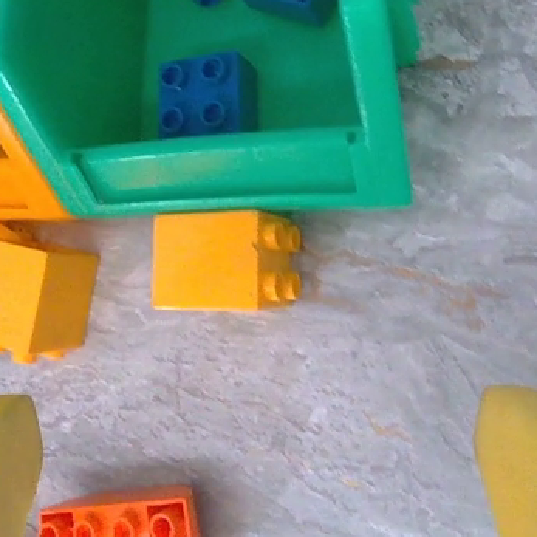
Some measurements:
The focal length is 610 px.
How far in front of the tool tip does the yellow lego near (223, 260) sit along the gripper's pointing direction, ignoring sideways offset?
Roughly 0.096m

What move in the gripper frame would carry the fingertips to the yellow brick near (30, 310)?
Left: 0.082m / down: 0.062m / forward: 0.113m

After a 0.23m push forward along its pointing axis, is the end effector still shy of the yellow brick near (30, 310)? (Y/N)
N

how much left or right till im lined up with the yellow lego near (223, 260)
Left: 0.010m

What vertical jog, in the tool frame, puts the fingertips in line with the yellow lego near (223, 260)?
Down: 0.031m

